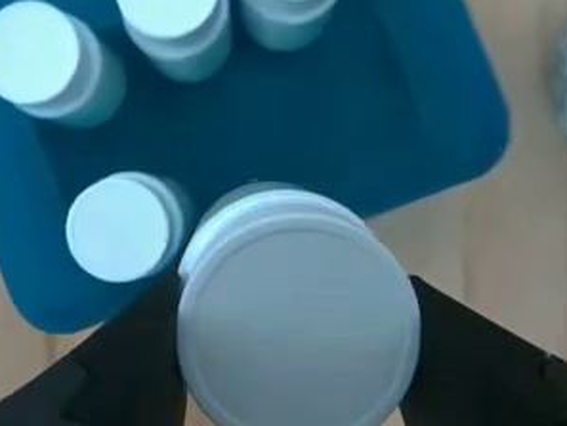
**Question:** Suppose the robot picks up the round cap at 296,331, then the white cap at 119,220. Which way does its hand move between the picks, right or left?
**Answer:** left

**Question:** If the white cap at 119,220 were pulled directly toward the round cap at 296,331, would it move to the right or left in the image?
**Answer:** right

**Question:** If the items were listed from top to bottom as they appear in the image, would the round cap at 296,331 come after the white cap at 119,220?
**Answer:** yes

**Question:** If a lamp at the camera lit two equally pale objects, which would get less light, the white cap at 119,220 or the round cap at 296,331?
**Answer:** the white cap

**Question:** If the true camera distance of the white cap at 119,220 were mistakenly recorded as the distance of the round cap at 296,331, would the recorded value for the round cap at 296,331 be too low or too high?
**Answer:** too high

